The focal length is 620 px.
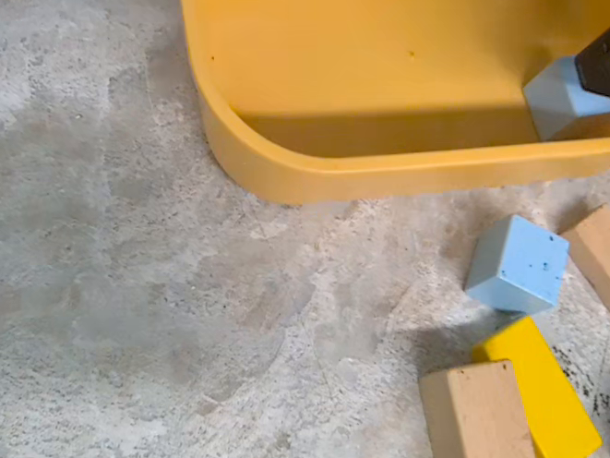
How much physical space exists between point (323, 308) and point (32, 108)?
154 mm

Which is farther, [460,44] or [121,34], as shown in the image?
[460,44]

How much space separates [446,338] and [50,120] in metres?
0.200

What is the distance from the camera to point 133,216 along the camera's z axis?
268 mm

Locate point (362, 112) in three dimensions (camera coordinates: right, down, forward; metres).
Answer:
(0.027, -0.053, 0.306)

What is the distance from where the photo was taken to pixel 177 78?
29.2 cm

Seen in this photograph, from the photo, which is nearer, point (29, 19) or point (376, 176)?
point (376, 176)

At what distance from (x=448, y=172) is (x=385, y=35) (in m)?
0.105

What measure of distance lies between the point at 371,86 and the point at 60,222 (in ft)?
0.522

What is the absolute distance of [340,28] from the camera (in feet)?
1.040

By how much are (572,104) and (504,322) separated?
0.102m

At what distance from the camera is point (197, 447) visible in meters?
0.247

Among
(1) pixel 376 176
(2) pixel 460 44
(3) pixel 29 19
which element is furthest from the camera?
(2) pixel 460 44

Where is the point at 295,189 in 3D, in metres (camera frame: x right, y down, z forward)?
(-0.005, -0.015, 0.255)

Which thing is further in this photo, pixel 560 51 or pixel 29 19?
pixel 560 51

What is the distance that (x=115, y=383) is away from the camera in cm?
24.7

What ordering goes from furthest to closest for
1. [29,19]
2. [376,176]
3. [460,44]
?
[460,44] → [29,19] → [376,176]

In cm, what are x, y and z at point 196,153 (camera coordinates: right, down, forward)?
(-5.1, -3.2, 28.3)

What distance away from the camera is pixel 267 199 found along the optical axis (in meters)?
0.278

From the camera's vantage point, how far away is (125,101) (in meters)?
0.283

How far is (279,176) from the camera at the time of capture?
0.238m

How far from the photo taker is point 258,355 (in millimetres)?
264

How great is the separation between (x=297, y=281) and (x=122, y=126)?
103 millimetres
